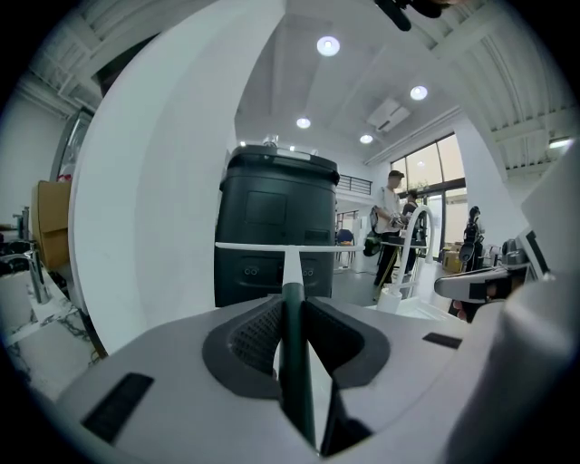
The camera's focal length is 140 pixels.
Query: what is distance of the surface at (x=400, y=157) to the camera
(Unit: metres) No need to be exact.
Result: 4.82 m.
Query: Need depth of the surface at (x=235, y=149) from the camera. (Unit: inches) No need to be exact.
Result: 18 in.
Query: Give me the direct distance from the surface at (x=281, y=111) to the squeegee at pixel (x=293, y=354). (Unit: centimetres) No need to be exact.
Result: 628 cm.
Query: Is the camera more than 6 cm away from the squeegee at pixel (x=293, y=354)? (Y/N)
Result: Y.
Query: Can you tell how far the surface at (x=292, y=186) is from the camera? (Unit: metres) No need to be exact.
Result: 0.53 m.
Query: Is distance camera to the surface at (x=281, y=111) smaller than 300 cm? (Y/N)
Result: N.
